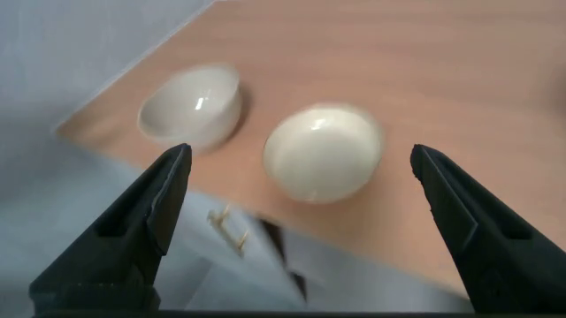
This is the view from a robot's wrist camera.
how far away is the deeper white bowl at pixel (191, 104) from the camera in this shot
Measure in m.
Somewhere near 0.459 m.
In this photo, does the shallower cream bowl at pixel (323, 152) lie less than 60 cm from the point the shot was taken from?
yes
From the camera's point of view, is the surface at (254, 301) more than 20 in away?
yes
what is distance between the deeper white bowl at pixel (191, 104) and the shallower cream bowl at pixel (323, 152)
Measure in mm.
Just about 235 mm.
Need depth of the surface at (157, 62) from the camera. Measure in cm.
It's 62.2 cm away.
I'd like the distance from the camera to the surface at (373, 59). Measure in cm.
Estimated at 47.5 cm.
